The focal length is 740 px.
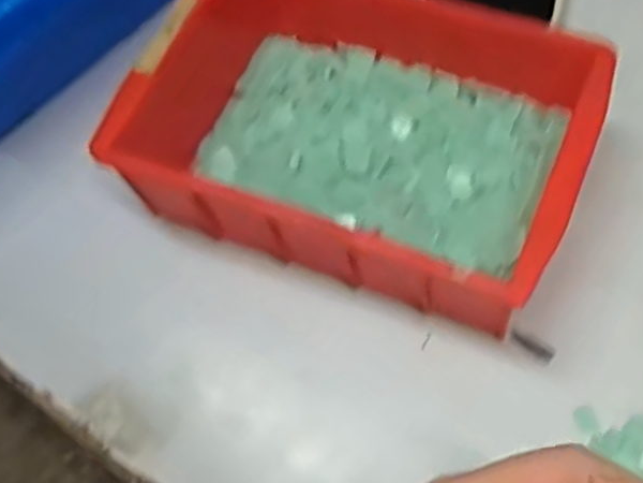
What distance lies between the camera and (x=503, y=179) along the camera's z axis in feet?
1.13

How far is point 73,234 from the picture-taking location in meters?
0.41

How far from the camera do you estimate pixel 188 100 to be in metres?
0.37

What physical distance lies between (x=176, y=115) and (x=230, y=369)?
0.402 ft

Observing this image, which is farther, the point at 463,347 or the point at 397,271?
the point at 463,347

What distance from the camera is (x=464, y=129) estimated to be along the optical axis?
366 millimetres

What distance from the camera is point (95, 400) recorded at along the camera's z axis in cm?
34.9

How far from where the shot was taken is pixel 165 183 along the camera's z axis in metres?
0.36

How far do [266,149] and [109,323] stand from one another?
11.4 cm

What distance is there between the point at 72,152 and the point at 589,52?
272 mm

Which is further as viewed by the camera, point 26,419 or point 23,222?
point 26,419

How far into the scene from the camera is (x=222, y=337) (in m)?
0.36

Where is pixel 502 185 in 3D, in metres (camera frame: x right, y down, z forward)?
(0.087, -0.027, 0.342)

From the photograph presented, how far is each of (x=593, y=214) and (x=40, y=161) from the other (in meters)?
0.29

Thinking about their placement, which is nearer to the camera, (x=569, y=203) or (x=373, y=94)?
(x=569, y=203)

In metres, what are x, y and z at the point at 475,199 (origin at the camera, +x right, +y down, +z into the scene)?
(0.074, -0.020, 0.342)

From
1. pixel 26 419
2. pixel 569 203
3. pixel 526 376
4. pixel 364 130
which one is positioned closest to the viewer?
pixel 569 203

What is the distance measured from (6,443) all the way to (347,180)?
930 mm

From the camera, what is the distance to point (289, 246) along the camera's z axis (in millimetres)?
327

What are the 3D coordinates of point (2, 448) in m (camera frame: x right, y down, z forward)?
(-0.443, 0.294, 1.108)

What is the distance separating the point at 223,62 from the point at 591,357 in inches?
9.17

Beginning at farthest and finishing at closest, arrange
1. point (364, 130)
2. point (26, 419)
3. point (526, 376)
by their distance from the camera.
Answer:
point (26, 419) → point (364, 130) → point (526, 376)

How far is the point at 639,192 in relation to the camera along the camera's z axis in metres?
0.35
